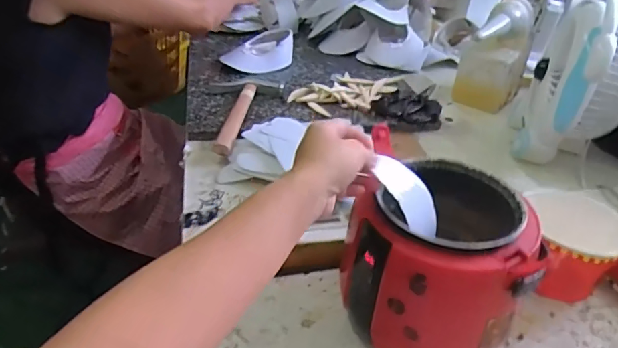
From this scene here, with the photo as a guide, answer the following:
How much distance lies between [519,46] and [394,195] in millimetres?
707

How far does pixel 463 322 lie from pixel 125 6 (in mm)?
845

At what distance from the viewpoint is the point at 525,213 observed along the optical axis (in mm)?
436

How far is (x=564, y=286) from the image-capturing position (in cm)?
53.3

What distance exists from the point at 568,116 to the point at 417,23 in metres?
0.62

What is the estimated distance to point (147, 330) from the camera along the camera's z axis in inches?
9.79

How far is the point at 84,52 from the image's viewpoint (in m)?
0.90

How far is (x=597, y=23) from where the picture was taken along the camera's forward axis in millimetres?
688

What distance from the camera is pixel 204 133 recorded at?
78.2 centimetres

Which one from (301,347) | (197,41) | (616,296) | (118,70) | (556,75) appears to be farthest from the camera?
(118,70)

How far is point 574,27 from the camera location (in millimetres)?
731

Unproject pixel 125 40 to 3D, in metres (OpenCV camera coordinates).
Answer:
(-0.541, -0.393, 1.376)

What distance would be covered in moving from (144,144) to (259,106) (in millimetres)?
334

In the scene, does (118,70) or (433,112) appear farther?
(118,70)

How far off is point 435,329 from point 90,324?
0.30 meters

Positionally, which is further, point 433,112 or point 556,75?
point 433,112

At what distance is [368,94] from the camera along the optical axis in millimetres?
918

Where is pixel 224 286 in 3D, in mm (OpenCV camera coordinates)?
(-51, 67, 279)

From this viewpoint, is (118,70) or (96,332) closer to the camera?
(96,332)

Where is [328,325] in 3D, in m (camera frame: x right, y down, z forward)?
(0.021, 0.169, 0.521)

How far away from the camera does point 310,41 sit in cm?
120.4

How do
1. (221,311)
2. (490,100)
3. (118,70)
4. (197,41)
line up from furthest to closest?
(118,70) → (197,41) → (490,100) → (221,311)

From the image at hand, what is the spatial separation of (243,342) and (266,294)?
0.251ft
